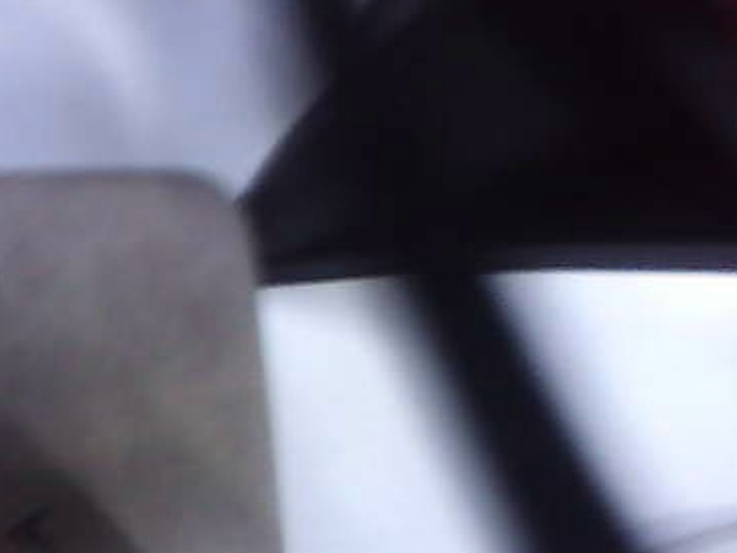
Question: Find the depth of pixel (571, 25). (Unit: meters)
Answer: about 0.097 meters

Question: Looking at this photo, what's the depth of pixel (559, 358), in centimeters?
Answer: about 18.4 centimeters

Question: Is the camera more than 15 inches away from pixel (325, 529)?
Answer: nope

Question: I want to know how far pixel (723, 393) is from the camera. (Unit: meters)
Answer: about 0.206 meters

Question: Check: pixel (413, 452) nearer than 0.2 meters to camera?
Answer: yep

